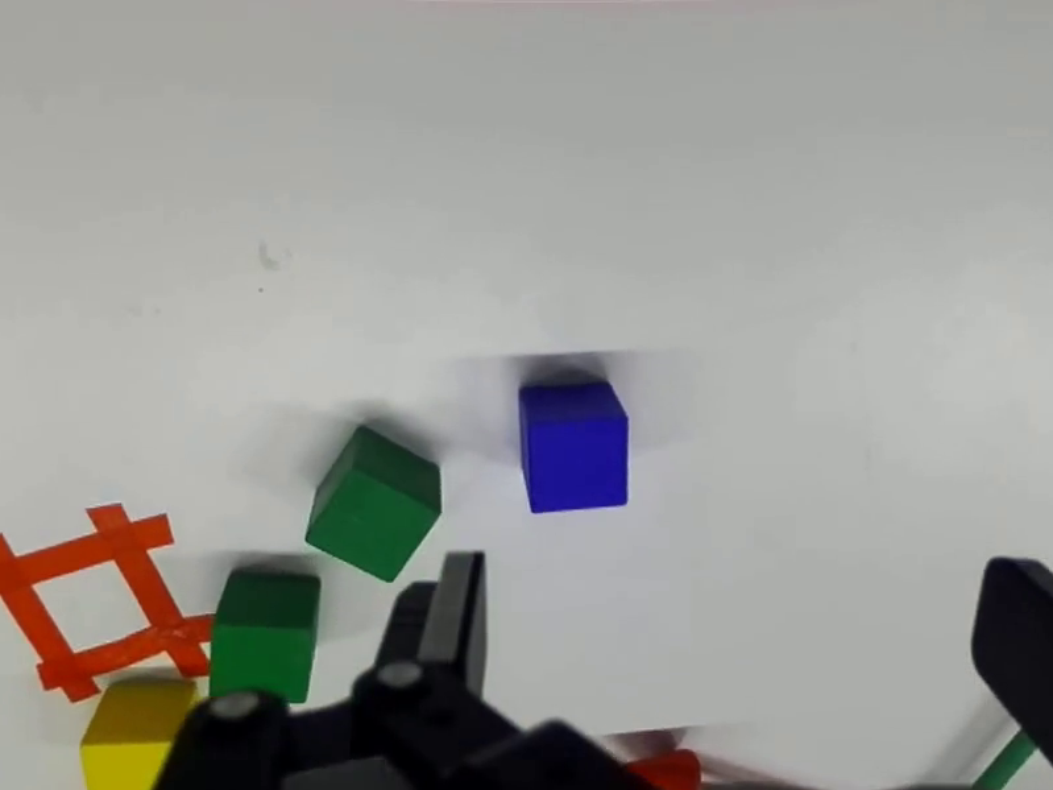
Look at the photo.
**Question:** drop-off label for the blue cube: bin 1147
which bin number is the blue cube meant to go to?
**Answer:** bin 1147

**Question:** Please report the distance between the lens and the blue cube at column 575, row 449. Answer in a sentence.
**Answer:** It's about 439 millimetres away.

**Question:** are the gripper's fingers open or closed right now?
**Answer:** open, spread wide apart

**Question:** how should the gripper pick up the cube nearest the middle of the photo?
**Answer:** grip it by two opposite sides

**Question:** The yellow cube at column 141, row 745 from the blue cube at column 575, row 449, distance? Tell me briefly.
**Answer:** ~279 millimetres

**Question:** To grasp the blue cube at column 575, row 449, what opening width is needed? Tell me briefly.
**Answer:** roughly 52 millimetres

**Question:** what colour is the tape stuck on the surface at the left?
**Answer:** orange-red

